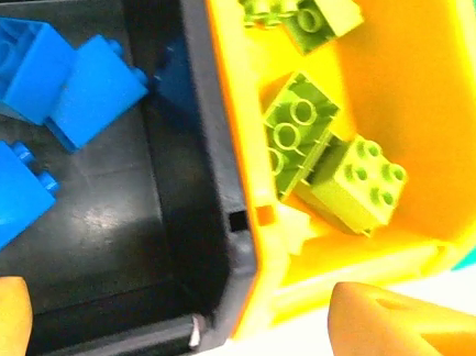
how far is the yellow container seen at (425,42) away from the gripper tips 172 millimeters
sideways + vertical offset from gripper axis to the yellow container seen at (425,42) 112 millimeters right, 28 millimeters up
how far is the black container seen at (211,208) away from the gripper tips 54 millimeters
